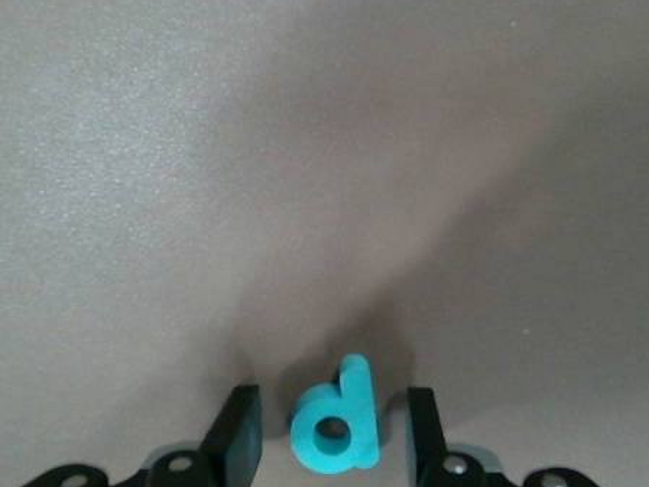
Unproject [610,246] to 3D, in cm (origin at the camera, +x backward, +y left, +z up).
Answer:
(-14.8, -7.9, -0.1)

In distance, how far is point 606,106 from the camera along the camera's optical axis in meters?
0.139

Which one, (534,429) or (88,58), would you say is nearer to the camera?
(88,58)

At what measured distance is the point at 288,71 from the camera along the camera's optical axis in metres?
0.140

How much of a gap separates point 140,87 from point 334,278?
70 mm

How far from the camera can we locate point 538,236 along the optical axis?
14.8 cm

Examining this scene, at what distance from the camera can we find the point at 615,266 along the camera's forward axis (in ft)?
0.489

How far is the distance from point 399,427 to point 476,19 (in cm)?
11.4

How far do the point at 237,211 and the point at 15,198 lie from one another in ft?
0.188

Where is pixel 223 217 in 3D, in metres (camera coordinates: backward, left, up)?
(-0.150, 0.026, 0.007)

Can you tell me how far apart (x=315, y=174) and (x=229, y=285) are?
0.038 meters

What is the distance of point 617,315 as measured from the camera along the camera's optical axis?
15.3 cm

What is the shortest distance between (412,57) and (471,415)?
4.03 inches

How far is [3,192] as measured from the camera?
0.494 ft

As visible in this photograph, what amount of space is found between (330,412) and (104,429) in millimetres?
66

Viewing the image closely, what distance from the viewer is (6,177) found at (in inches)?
5.89

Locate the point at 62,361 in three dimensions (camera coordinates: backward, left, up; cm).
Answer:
(-16.2, 7.2, -3.2)

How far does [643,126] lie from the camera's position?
5.49 inches

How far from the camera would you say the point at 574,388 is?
15.9 cm
